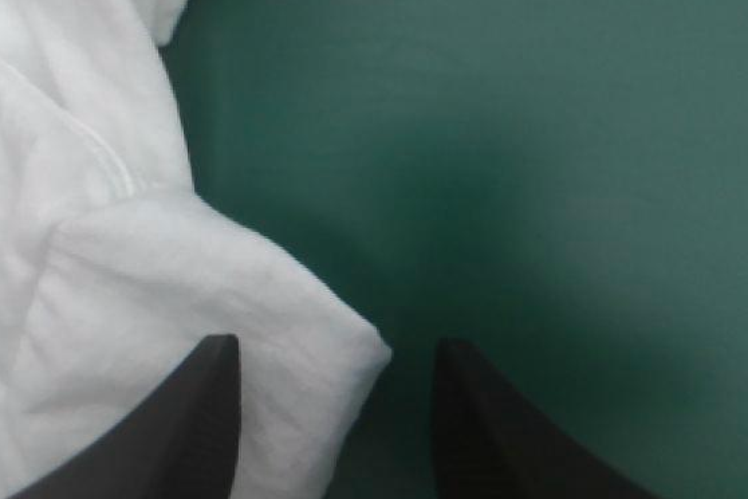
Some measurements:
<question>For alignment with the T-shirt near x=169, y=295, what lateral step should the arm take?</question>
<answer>left by 3.1 cm</answer>
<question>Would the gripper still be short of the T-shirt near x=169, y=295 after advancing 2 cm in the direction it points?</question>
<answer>no</answer>
